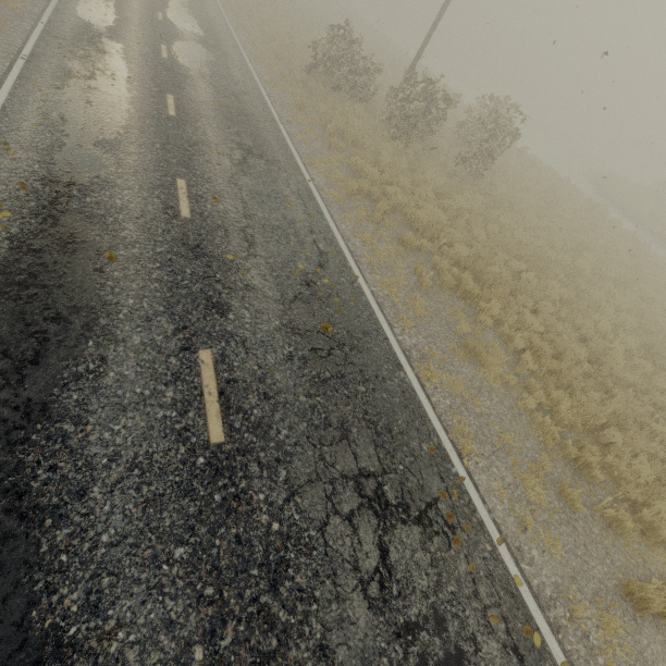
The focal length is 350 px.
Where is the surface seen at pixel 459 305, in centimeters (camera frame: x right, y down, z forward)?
(331, -72, 904)

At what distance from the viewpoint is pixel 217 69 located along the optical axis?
14035 millimetres

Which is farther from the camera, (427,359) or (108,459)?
(427,359)

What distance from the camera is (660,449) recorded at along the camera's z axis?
7.66 meters

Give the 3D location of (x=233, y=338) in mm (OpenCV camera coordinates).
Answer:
(-1616, 99, 5685)

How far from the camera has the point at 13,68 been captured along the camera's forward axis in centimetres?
919

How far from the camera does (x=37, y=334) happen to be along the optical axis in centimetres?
474

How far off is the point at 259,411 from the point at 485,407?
458 cm

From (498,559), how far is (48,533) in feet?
17.9

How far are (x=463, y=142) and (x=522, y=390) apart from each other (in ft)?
52.8

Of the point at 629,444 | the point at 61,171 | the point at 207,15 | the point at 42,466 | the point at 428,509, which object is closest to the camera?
the point at 42,466

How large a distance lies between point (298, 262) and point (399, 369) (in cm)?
317

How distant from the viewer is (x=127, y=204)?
6.99 metres

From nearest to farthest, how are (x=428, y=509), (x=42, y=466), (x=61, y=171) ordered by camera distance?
(x=42, y=466), (x=428, y=509), (x=61, y=171)

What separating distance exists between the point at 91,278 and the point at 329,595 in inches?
222

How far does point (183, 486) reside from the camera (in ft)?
13.4

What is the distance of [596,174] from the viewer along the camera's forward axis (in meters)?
30.1

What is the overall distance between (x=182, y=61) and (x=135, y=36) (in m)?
2.08

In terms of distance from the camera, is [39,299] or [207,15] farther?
[207,15]

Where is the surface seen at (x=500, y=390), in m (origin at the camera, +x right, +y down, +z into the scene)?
(3.59, 1.23, 7.44)

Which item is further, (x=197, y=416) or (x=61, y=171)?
(x=61, y=171)

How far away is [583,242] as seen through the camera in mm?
15047
